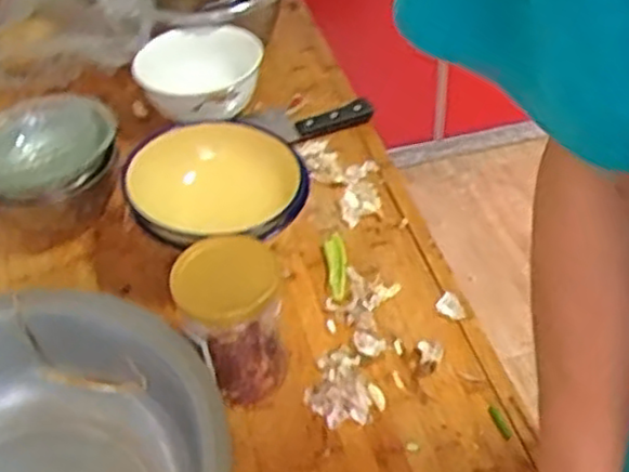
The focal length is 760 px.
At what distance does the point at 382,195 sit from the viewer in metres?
0.811

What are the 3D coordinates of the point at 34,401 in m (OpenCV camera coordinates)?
(-0.234, 0.138, 0.629)

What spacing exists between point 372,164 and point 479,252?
3.032 ft

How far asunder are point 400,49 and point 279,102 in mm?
854

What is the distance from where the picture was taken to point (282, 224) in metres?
0.695

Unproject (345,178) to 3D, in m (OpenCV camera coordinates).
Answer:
(0.034, -0.063, 0.825)

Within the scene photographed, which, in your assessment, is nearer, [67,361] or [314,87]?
[67,361]

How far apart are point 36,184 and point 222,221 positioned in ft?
0.590

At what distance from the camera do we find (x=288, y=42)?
1.004 m

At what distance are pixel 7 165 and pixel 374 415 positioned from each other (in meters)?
0.434

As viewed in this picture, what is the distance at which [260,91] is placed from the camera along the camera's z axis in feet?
3.090

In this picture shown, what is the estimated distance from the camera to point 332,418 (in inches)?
24.77

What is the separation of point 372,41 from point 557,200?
135.2 centimetres

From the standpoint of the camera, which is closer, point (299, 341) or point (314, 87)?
point (299, 341)

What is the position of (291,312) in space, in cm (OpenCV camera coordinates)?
(-2.1, 7.0, 69.8)

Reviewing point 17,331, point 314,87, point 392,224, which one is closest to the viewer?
point 17,331

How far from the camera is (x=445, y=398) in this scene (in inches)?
25.28

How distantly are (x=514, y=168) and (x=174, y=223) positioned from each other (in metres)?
1.313

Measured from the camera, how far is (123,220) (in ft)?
2.669

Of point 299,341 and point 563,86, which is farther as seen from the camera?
point 299,341

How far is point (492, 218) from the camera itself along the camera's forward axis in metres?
1.780

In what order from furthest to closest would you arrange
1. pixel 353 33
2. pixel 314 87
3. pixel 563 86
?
pixel 353 33
pixel 314 87
pixel 563 86

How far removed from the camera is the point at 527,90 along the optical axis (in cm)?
36.7
